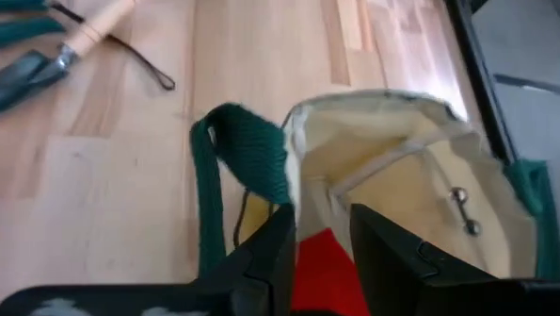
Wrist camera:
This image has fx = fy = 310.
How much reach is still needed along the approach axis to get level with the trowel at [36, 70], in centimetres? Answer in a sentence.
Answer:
Depth-wise, along the approach, the trowel at [36, 70] lies in front of the fingers by 14.4 cm.
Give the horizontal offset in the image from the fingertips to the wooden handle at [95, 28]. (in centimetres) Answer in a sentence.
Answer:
Lining my fingers up with the wooden handle at [95, 28] takes a sideways move of 18.2 cm left.
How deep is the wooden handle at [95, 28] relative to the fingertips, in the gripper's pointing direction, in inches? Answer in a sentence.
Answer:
To be level with the wooden handle at [95, 28], the gripper must still advance 7.2 in.
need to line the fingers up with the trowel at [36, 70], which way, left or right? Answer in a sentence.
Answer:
Relative to the gripper, the trowel at [36, 70] is on the left.
